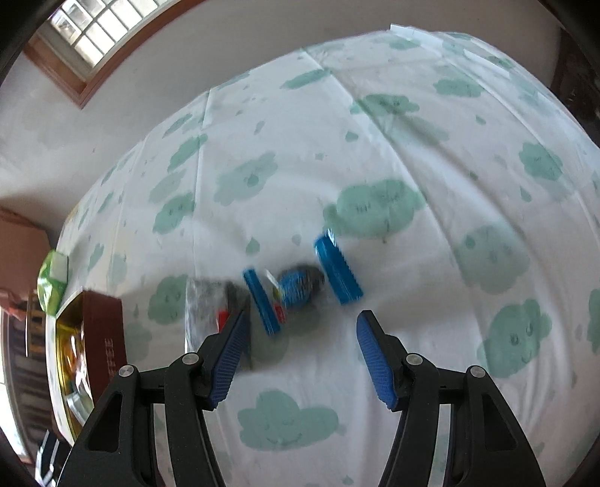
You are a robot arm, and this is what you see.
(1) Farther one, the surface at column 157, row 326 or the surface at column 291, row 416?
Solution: surface at column 157, row 326
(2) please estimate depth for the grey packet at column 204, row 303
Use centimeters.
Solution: 13.0
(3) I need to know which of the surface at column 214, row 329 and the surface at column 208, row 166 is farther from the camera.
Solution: surface at column 208, row 166
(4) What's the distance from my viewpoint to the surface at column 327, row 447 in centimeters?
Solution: 10.2
